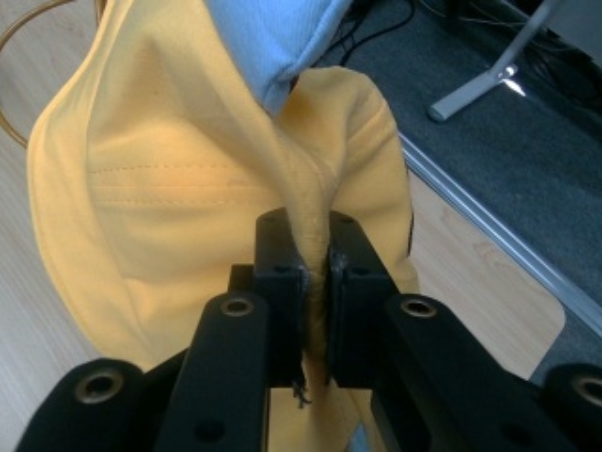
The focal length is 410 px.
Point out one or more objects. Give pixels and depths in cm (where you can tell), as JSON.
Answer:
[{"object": "metal rail", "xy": [486, 234]}, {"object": "yellow hat", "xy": [175, 177], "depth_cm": 13.3}]

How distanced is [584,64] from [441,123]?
77.2 cm

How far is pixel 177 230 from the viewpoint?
0.456 feet

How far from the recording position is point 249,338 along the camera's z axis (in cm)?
6.4

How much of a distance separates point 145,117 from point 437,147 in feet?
4.52

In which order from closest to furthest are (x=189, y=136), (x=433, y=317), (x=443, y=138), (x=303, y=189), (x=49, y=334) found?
1. (x=433, y=317)
2. (x=303, y=189)
3. (x=189, y=136)
4. (x=49, y=334)
5. (x=443, y=138)

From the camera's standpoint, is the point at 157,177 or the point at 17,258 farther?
the point at 17,258

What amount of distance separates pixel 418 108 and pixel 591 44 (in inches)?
21.78

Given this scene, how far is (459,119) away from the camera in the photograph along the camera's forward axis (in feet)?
4.88

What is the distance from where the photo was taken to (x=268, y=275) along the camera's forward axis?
0.256 ft

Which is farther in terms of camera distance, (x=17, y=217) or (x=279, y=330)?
(x=17, y=217)

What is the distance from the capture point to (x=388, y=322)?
0.07 m

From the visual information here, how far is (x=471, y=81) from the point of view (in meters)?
1.55

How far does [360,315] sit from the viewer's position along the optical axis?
8.0 centimetres

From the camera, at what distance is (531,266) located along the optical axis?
4.085ft

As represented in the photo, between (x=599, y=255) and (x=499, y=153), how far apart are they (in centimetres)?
42.5

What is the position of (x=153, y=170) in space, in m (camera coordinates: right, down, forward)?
(-0.051, -0.019, 0.137)

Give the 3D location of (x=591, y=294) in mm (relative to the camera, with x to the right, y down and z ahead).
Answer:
(824, 196, 1241)
